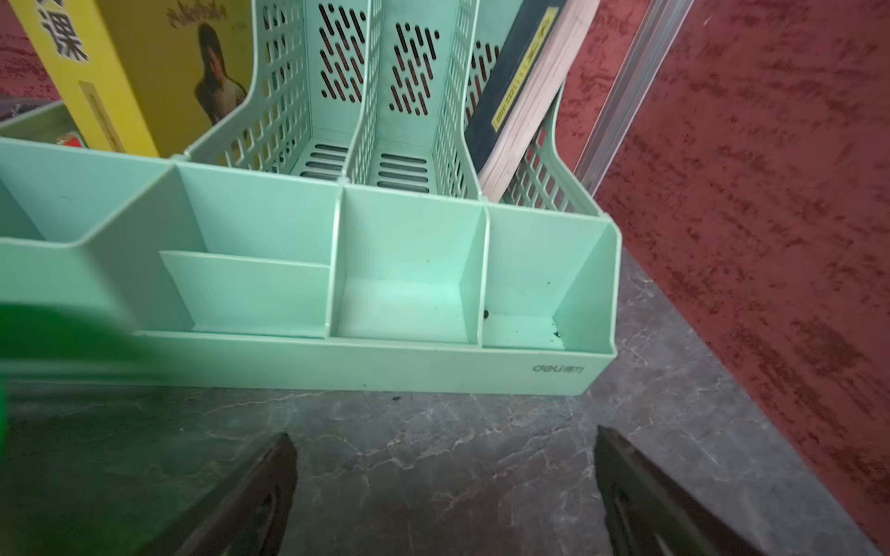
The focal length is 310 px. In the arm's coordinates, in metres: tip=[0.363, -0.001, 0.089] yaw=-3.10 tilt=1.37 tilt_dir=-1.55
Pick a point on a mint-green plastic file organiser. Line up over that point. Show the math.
Mint-green plastic file organiser: pixel (409, 250)
Going straight down, the gripper lands at: (416, 532)
Error right in the picture ≈ -0.019 m
Error up in the picture ≈ 0.117 m
Picture right, in the arm's axes = (cos(yaw), sin(yaw)) = (cos(-3.10), sin(-3.10)) = (-0.999, -0.042)
Picture up, in the arm's axes = (-sin(yaw), cos(yaw)) = (0.042, -0.999)
Move = error right × picture right + error up × picture up = -0.019 × (-0.999, -0.042) + 0.117 × (0.042, -0.999) = (0.024, -0.116) m
Goal = tip + move = (0.363, -0.001) + (0.024, -0.116) = (0.387, -0.117) m
Length of the move = √(0.024² + (-0.116)²) = 0.118 m
Lined up before moving (within 0.02 m)? 0.118 ≥ 0.02, so no
